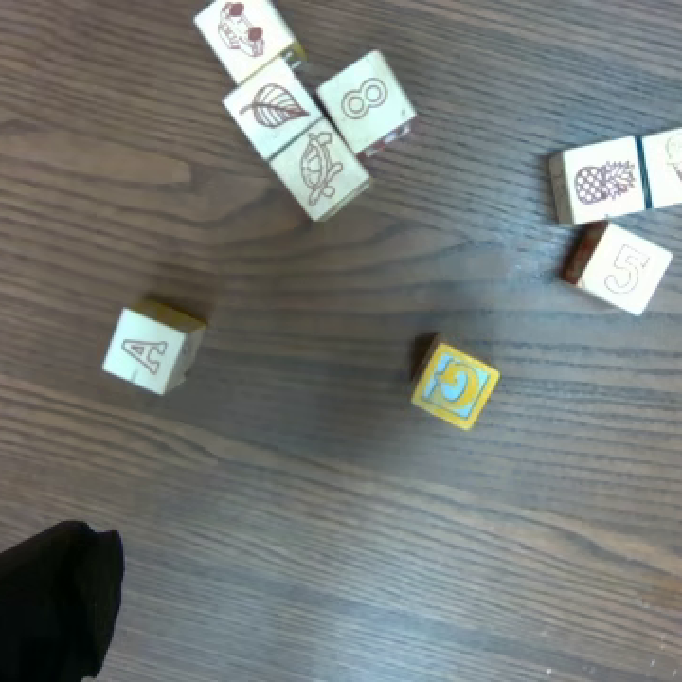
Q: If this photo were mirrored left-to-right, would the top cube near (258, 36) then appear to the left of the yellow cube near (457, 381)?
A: no
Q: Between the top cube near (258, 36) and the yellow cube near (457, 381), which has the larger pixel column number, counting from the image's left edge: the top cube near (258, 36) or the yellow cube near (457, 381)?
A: the yellow cube
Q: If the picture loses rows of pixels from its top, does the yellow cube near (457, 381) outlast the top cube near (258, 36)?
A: yes
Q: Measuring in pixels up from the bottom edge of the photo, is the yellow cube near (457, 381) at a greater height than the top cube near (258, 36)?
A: no
